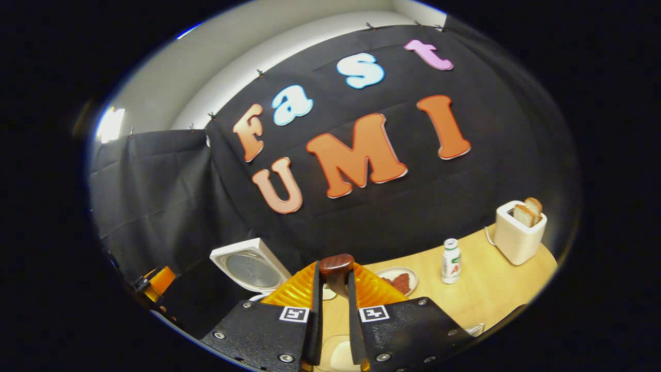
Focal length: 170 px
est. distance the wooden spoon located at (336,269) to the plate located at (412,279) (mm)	533
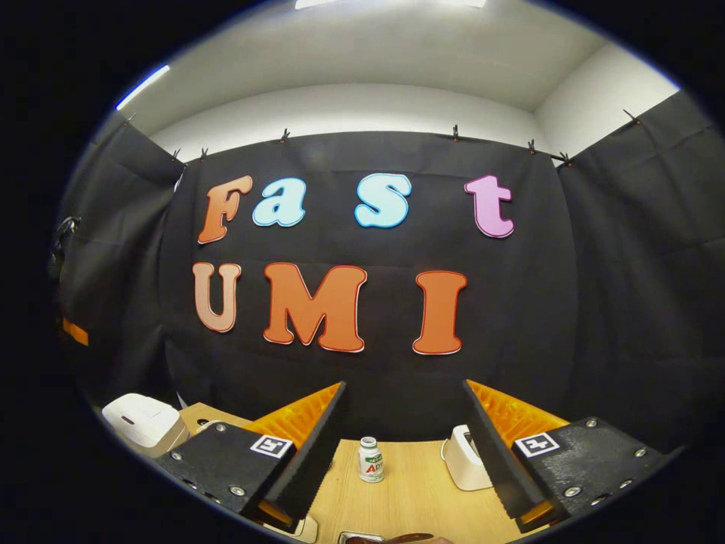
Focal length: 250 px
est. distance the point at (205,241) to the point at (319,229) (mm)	557
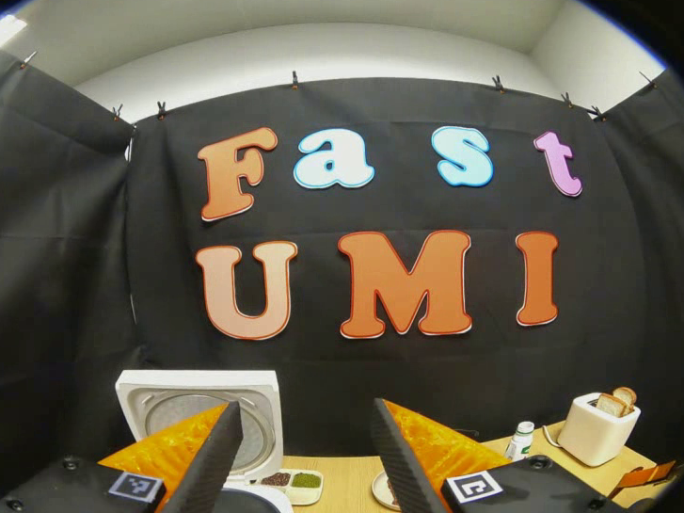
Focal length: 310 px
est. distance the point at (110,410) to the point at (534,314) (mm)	1400
